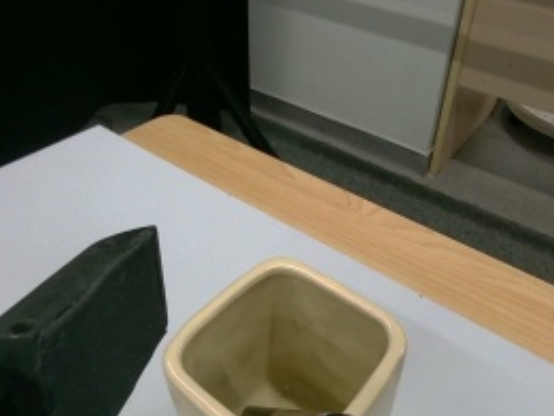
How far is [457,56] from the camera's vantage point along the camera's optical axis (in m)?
1.239

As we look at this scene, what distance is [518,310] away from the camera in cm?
34.8

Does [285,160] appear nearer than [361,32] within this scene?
No

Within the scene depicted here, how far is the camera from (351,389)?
24.4 centimetres

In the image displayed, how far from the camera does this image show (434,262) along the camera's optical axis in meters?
0.393

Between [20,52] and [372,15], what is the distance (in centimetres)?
93.0

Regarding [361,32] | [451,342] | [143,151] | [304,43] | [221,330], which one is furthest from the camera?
[304,43]

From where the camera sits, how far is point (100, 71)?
1.388 metres

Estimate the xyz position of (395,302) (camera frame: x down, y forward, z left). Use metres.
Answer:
(0.070, 0.332, -0.088)

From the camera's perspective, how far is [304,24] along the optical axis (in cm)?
150.7

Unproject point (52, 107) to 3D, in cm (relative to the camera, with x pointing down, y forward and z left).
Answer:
(-27.7, 135.0, 61.2)

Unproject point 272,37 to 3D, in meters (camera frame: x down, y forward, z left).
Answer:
(-0.590, 1.616, 0.009)

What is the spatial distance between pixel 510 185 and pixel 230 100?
948mm

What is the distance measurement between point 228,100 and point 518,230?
96.2 cm

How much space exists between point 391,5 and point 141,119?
96.5cm

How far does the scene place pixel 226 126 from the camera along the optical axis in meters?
1.764

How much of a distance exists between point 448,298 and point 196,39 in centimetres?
124.3

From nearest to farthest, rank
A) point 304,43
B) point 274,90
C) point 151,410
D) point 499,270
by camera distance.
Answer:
point 151,410, point 499,270, point 304,43, point 274,90

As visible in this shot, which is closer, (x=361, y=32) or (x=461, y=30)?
(x=461, y=30)

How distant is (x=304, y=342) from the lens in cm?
24.7

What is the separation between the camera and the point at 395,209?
54.96 inches

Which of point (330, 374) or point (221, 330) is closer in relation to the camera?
point (221, 330)

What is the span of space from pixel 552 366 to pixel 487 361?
0.145 feet
